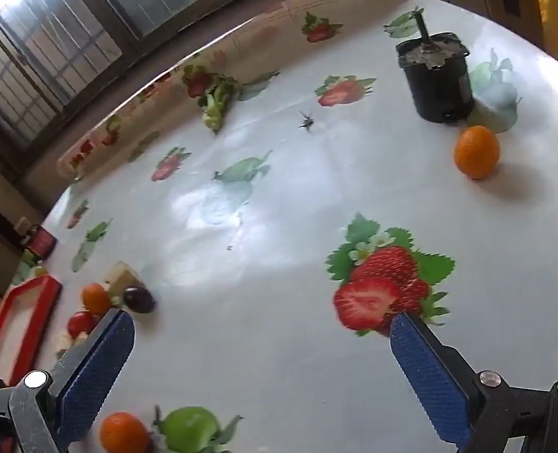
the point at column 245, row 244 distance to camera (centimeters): 26.2
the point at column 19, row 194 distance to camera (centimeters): 163.2
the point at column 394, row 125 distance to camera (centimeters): 26.7
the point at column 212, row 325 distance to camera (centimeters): 22.3
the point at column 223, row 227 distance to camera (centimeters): 29.0
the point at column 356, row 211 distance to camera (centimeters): 22.7
